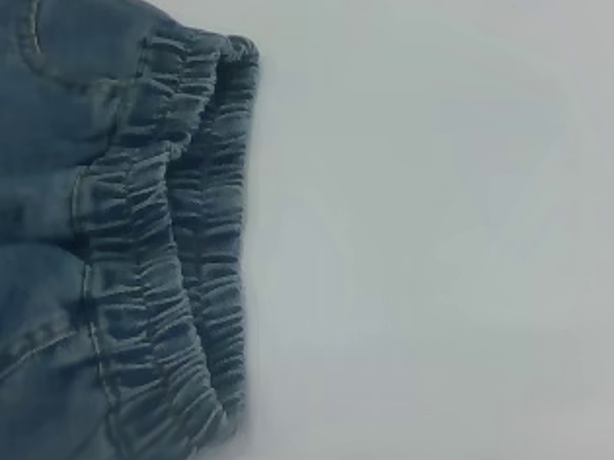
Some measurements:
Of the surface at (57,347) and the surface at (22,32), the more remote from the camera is the surface at (22,32).
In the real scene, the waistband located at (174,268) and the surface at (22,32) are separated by 163 millimeters, point to point.
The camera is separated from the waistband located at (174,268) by 491 millimeters.
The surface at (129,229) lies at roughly 505 millimeters from the camera.
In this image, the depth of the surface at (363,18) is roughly 573 millimeters.
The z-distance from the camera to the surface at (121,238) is 502 millimeters.
